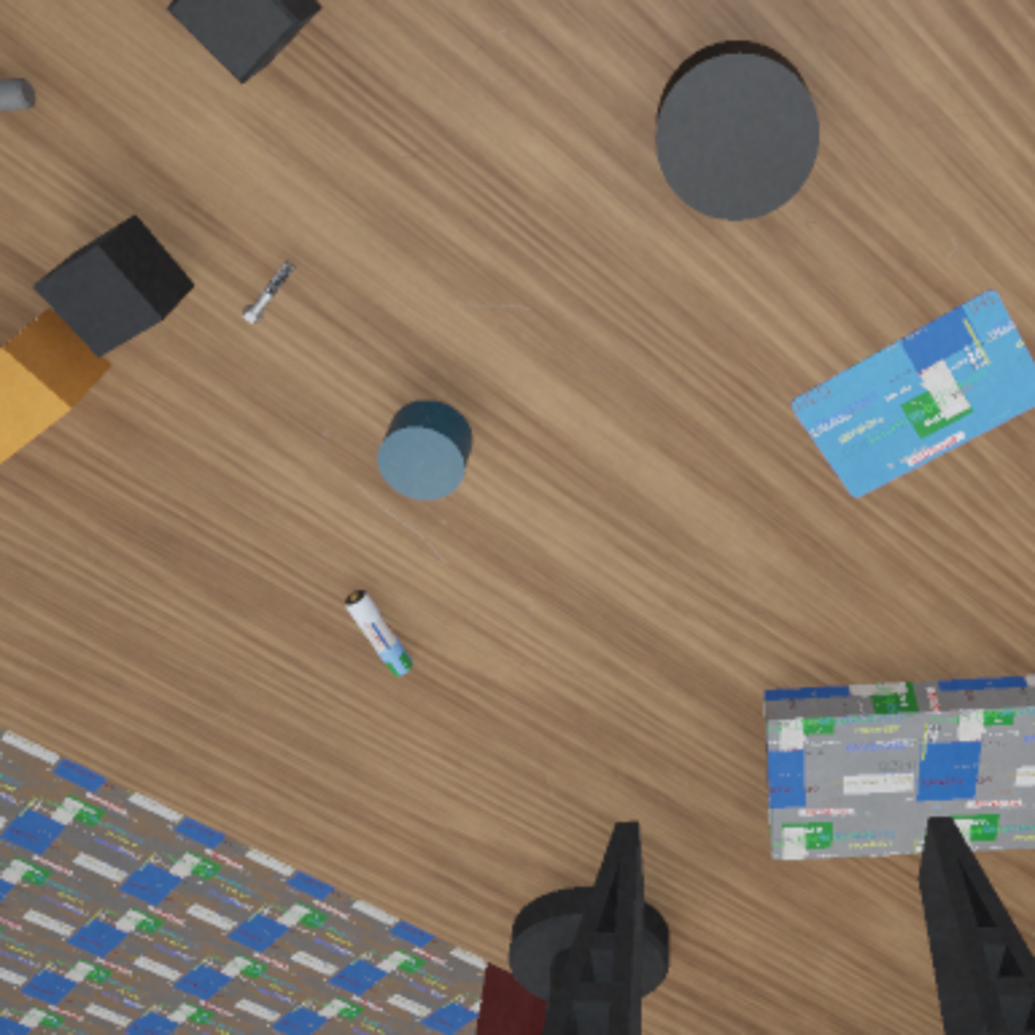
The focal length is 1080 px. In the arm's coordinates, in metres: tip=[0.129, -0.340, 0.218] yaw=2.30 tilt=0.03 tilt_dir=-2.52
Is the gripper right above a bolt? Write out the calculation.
Bolt: at (268, 295)
Spot straight below the gripper: (717, 192)
Offset right in the image ≈ -0.161 m
Offset up in the image ≈ -0.038 m
Image right, in the arm's axes = (cos(yaw), sin(yaw)) = (cos(2.30), sin(2.30)) = (-0.666, 0.746)
Image up, in the arm's axes = (-sin(yaw), cos(yaw)) = (-0.746, -0.666)
Move = offset right × image right + offset up × image up = -0.161 × (-0.666, 0.746) + (-0.038) × (-0.746, -0.666) = (0.136, -0.095) m
New position = tip + move = (0.129, -0.340) + (0.136, -0.095) = (0.265, -0.435) m
Length of the move = √(0.136² + (-0.095)²) = 0.166 m
Lined up (within 0.02 m)? 0.166 ≥ 0.02, so no
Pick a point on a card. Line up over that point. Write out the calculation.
Card: at (923, 394)
Spot straight below the gripper: (717, 192)
Offset right in the image ≈ 0.079 m
Offset up in the image ≈ -0.087 m
Image right, in the arm's axes = (cos(yaw), sin(yaw)) = (cos(2.30), sin(2.30)) = (-0.666, 0.746)
Image up, in the arm's axes = (-sin(yaw), cos(yaw)) = (-0.746, -0.666)
Move = offset right × image right + offset up × image up = 0.079 × (-0.666, 0.746) + (-0.087) × (-0.746, -0.666) = (0.012, 0.117) m
New position = tip + move = (0.129, -0.340) + (0.012, 0.117) = (0.141, -0.223) m
Length of the move = √(0.012² + 0.117²) = 0.118 m
Lined up already (within 0.02 m)? 0.118 ≥ 0.02, so no
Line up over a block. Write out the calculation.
Block: at (114, 287)
Spot straight below the gripper: (717, 192)
Offset right in the image ≈ -0.202 m
Offset up in the image ≈ -0.023 m
Image right, in the arm's axes = (cos(yaw), sin(yaw)) = (cos(2.30), sin(2.30)) = (-0.666, 0.746)
Image up, in the arm's axes = (-sin(yaw), cos(yaw)) = (-0.746, -0.666)
Move = offset right × image right + offset up × image up = -0.202 × (-0.666, 0.746) + (-0.023) × (-0.746, -0.666) = (0.152, -0.135) m
New position = tip + move = (0.129, -0.340) + (0.152, -0.135) = (0.281, -0.475) m
Length of the move = √(0.152² + (-0.135)²) = 0.203 m
Lined up already (within 0.02 m)? 0.203 ≥ 0.02, so no
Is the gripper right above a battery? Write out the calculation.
Battery: at (378, 632)
Spot straight below the gripper: (717, 192)
Offset right in the image ≈ -0.149 m
Offset up in the image ≈ -0.194 m
Image right, in the arm's axes = (cos(yaw), sin(yaw)) = (cos(2.30), sin(2.30)) = (-0.666, 0.746)
Image up, in the arm's axes = (-sin(yaw), cos(yaw)) = (-0.746, -0.666)
Move = offset right × image right + offset up × image up = -0.149 × (-0.666, 0.746) + (-0.194) × (-0.746, -0.666) = (0.244, 0.018) m
New position = tip + move = (0.129, -0.340) + (0.244, 0.018) = (0.373, -0.322) m
Length of the move = √(0.244² + 0.018²) = 0.245 m
Lined up (within 0.02 m)? 0.245 ≥ 0.02, so no
